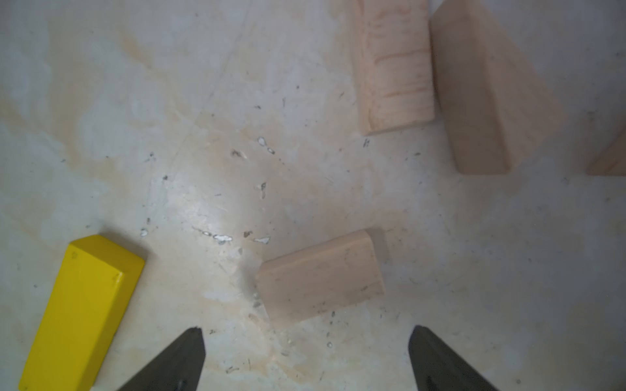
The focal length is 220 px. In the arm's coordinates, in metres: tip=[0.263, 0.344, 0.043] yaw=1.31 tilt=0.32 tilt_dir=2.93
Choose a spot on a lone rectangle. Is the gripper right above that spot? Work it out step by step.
Lone rectangle: pixel (320, 277)
Spot straight below the gripper: (311, 307)
Offset right in the picture ≈ 0.004 m
Offset up in the picture ≈ 0.015 m
Picture right, in the arm's axes = (cos(yaw), sin(yaw)) = (cos(1.31), sin(1.31)) = (0.258, 0.966)
Picture up, in the arm's axes = (-sin(yaw), cos(yaw)) = (-0.966, 0.258)
Move = offset right × picture right + offset up × picture up = 0.004 × (0.258, 0.966) + 0.015 × (-0.966, 0.258) = (-0.013, 0.008) m
New position = tip + move = (0.263, 0.344) + (-0.013, 0.008) = (0.250, 0.352) m
Length of the move = √((-0.013)² + 0.008²) = 0.015 m
Lined up (within 0.02 m)? 0.015 < 0.02, so yes
